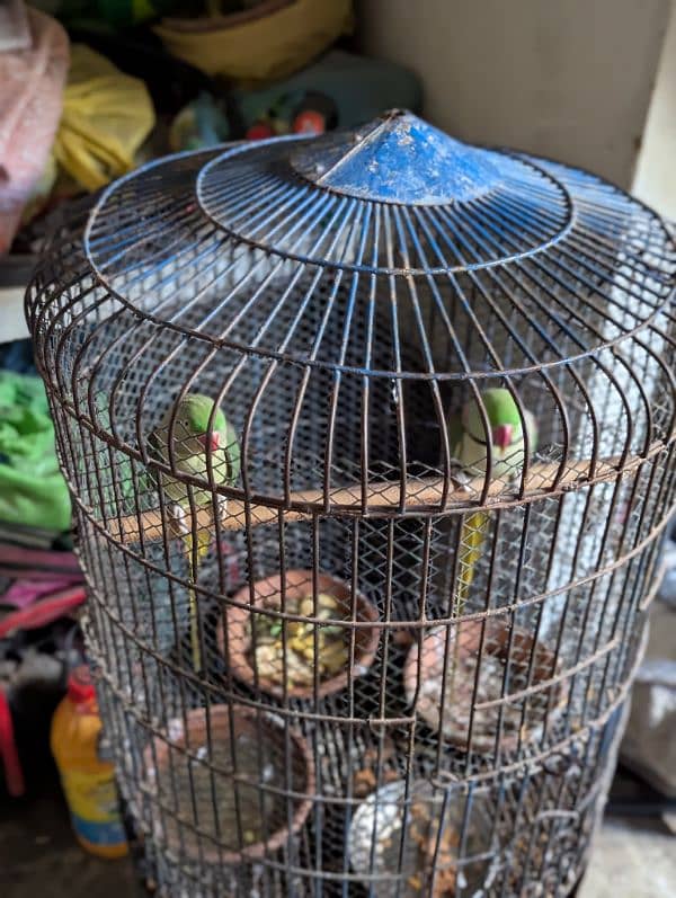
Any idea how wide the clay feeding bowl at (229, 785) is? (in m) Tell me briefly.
0.18 m
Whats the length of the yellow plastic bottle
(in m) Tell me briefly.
0.23 m.
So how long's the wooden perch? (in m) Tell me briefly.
Somewhere around 0.50 m.
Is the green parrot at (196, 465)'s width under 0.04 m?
No
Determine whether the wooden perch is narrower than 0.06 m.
Yes
